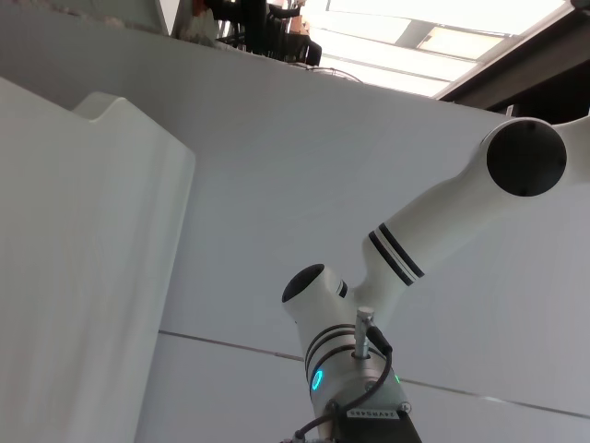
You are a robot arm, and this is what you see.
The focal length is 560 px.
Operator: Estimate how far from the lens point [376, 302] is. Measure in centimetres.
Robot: approx. 53.6 centimetres
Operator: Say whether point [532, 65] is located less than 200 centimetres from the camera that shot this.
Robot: no
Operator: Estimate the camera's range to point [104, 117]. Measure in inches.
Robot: approx. 13.0 inches
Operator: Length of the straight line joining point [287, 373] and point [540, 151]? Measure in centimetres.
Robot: approx. 47.1 centimetres
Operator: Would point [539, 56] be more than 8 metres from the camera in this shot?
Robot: no
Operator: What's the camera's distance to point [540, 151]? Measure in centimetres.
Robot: approx. 44.8 centimetres
